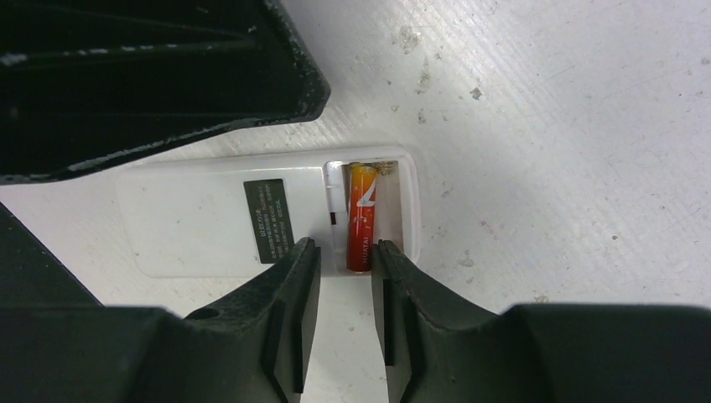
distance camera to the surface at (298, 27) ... 14.4 cm.
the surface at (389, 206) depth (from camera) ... 15.6 cm.
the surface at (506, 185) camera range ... 14.8 cm.
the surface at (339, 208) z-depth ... 14.7 cm.
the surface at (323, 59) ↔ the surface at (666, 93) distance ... 12.7 cm.
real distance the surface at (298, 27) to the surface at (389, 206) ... 8.1 cm.
